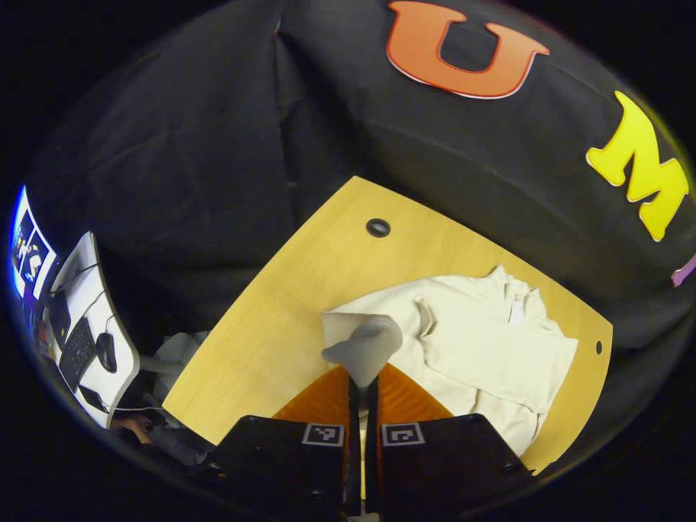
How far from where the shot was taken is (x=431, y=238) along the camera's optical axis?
1.622 feet

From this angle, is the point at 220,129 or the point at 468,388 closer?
the point at 468,388

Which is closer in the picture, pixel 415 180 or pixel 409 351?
pixel 409 351

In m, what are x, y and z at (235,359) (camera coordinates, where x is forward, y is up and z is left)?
(0.312, -0.178, 0.184)

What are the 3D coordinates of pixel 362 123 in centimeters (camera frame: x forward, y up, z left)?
(44.1, 35.5, -2.5)

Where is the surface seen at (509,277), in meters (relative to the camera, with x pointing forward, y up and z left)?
(0.438, -0.041, -0.368)

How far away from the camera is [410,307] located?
372mm

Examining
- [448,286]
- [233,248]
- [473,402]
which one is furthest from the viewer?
[233,248]

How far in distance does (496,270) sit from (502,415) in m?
0.357

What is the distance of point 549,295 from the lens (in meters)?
0.418

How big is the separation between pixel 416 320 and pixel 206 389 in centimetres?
38.2

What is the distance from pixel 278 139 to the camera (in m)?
0.548

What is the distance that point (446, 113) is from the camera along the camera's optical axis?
33.1cm

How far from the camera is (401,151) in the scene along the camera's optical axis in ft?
1.483

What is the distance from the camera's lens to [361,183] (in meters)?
0.594

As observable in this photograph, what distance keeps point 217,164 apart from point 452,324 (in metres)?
0.696

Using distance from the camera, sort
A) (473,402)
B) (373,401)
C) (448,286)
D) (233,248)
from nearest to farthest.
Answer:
(373,401)
(473,402)
(448,286)
(233,248)

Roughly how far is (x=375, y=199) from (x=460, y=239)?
0.238 m

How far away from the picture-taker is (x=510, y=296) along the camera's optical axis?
410 mm

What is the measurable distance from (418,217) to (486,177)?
201 mm

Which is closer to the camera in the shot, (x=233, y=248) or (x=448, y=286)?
(x=448, y=286)

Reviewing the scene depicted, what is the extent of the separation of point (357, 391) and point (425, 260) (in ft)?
1.302

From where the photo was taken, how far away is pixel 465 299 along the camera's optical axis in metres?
0.398
